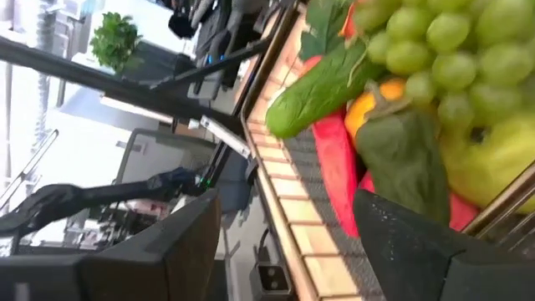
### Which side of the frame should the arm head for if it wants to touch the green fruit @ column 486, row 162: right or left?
right

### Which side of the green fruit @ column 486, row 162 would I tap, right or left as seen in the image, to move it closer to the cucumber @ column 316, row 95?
right

